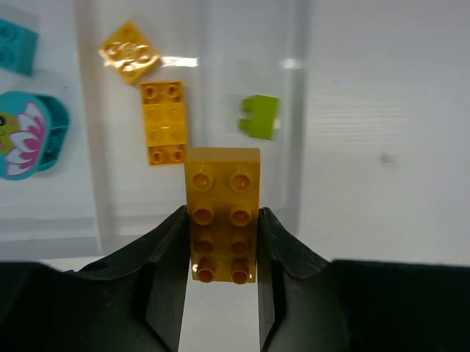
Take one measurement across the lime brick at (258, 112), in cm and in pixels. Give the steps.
Actual size ≈ 3.1 cm
Edges: (254, 137), (261, 95)
Size in the image = sqrt((261 - 254)^2 + (137 - 95)^2) = 43 px
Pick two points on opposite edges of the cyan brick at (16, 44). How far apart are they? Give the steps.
Actual size ≈ 3.1 cm
Edges: (12, 71), (19, 25)
Size in the image = sqrt((19 - 12)^2 + (71 - 25)^2) = 47 px
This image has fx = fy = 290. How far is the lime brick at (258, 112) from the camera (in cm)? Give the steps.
Depth = focal length * actual size / size in the image = 290 * 3.1 / 43 = 20.9 cm
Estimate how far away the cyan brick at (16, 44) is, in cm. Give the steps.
Depth = focal length * actual size / size in the image = 290 * 3.1 / 47 = 19.1 cm
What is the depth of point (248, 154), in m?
0.120
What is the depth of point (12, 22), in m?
0.190
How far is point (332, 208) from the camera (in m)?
0.277
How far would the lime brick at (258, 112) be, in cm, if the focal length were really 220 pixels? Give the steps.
Depth = focal length * actual size / size in the image = 220 * 3.1 / 43 = 15.9 cm
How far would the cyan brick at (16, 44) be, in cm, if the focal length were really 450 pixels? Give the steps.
Depth = focal length * actual size / size in the image = 450 * 3.1 / 47 = 29.7 cm
